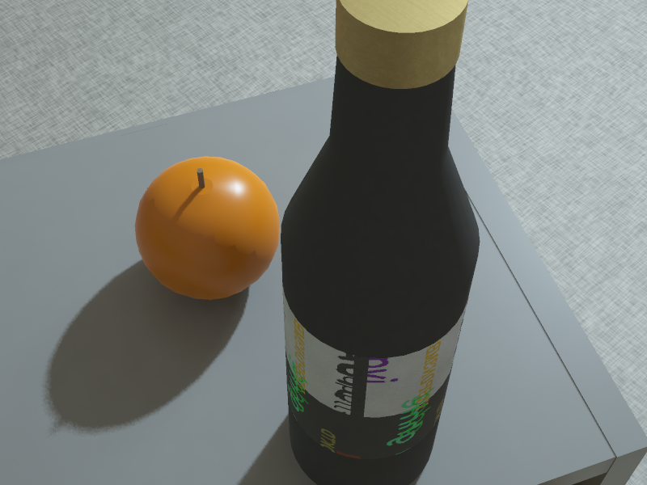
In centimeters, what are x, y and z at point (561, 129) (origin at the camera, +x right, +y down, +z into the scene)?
(28.0, -13.3, 115.6)

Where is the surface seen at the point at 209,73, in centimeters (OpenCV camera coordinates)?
(-13.9, -20.8, 120.6)

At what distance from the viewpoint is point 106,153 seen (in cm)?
49.6

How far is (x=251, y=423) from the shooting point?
0.410m

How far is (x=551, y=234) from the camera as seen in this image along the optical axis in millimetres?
1066

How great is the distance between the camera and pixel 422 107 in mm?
233

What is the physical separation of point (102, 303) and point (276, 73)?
799mm

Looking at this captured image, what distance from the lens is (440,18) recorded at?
0.706 ft

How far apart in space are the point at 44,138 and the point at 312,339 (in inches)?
35.76

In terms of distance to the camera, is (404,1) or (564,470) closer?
(404,1)

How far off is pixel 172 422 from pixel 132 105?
81.7cm

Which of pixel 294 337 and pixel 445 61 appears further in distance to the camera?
pixel 294 337

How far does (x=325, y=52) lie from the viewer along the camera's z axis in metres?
1.229

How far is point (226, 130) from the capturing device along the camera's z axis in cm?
50.6

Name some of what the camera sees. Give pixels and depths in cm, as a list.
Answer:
- bottle (378, 250): 26.6 cm

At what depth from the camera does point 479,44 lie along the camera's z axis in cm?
124.0

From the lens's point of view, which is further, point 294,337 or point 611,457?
point 611,457

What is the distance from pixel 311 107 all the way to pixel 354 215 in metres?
0.263
